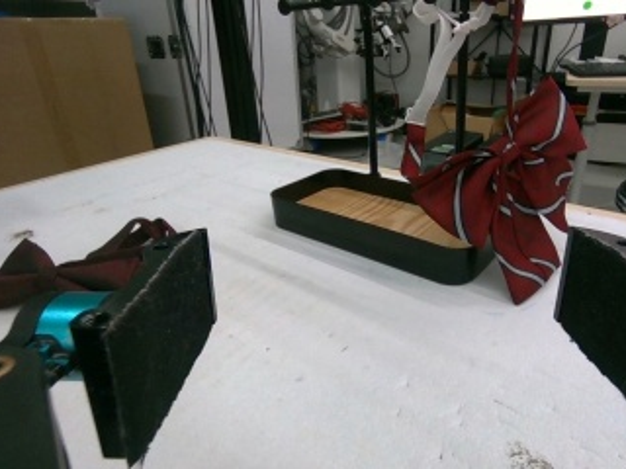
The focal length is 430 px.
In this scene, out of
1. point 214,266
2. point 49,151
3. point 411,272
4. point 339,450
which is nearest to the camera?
point 339,450

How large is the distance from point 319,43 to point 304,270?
270.1 cm

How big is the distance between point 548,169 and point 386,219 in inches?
5.44

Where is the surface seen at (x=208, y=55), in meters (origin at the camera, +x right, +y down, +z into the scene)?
(-0.386, -0.665, 1.599)

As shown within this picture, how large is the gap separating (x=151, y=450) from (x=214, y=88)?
5.382 ft

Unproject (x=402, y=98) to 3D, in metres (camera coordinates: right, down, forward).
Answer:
(0.697, -1.062, 3.277)

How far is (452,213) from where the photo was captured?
269 millimetres

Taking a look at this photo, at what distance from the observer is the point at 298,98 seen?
251.7cm

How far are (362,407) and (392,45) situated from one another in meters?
2.94

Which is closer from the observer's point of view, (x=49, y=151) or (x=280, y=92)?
(x=49, y=151)

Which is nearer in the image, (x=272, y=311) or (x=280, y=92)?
(x=272, y=311)

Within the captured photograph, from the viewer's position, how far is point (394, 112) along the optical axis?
315.9 cm

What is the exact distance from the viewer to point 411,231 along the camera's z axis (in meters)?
0.35

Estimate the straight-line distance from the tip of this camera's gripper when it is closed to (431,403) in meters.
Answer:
0.12

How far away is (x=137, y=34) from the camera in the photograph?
2.16m

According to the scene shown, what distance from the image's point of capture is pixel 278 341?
25.3 cm

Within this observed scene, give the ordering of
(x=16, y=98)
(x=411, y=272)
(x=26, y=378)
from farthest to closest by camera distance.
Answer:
(x=16, y=98), (x=411, y=272), (x=26, y=378)

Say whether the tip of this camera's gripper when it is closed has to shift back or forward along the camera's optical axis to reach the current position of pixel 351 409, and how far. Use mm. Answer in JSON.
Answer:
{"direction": "forward", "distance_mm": 92}

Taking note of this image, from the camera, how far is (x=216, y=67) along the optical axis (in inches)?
64.05

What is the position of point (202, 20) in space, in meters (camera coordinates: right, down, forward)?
(-0.388, -0.757, 1.520)

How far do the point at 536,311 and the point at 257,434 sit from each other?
18.2 centimetres

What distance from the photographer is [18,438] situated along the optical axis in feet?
0.15

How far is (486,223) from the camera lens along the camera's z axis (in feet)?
0.88

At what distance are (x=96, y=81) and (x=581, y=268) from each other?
2035 millimetres

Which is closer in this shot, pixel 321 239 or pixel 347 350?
pixel 347 350

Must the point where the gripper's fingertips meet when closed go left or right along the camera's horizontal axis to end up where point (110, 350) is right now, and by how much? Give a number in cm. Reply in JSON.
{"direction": "left", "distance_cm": 4.5}

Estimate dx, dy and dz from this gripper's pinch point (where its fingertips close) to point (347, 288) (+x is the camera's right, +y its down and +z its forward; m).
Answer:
(0.008, 0.031, 0.187)
